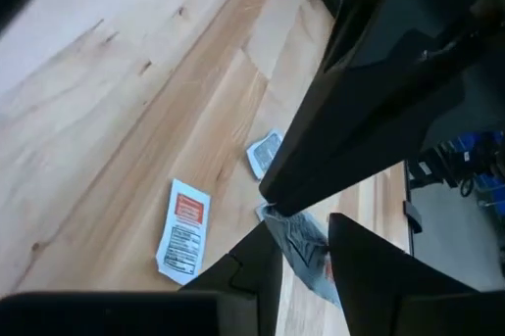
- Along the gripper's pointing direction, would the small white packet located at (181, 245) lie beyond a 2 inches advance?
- yes
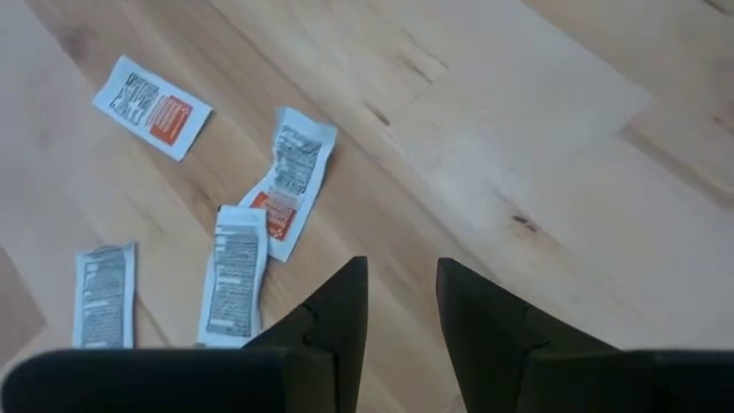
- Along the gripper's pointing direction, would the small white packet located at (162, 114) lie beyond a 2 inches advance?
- yes
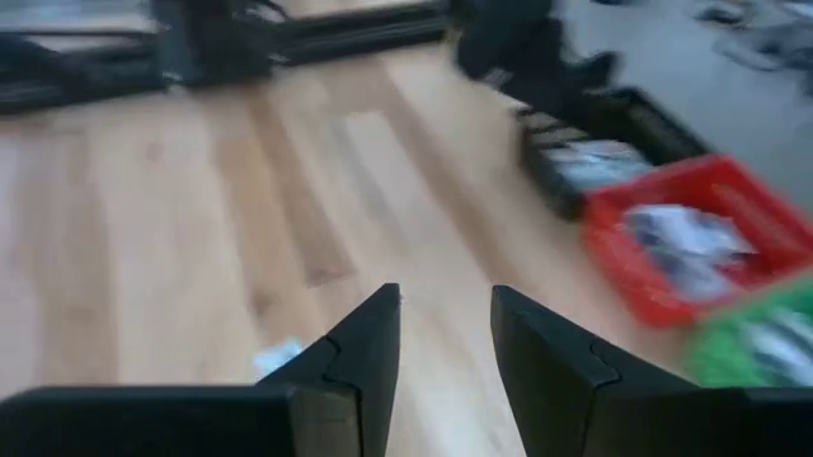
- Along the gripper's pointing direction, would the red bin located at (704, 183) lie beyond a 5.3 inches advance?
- yes
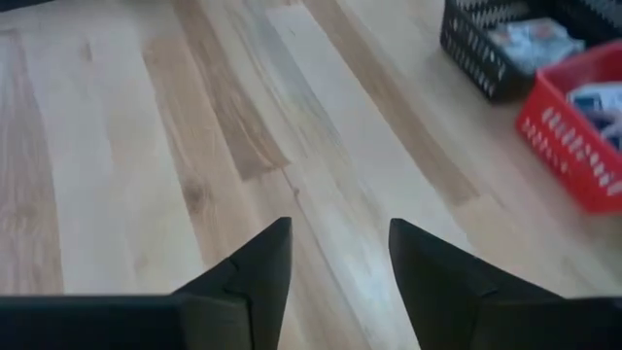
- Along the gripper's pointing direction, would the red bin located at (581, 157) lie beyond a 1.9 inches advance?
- yes
